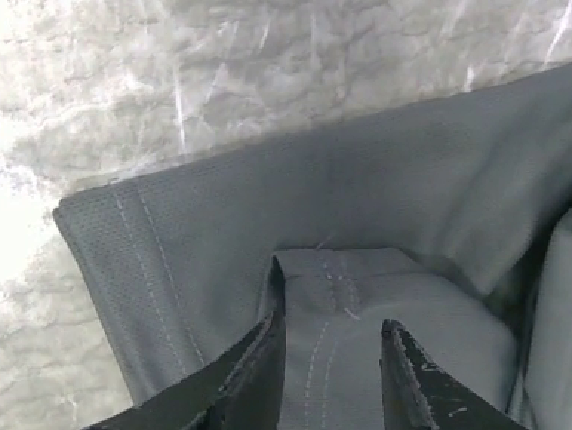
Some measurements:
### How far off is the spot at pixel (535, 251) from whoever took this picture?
About 8.0 in.

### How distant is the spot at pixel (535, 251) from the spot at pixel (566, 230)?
About 1.2 in.

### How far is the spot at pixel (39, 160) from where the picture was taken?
About 6.4 in.

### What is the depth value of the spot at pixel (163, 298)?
About 7.2 in.

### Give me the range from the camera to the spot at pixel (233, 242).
About 7.2 in.

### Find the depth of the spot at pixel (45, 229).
About 6.6 in.

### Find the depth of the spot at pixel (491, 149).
About 7.6 in.

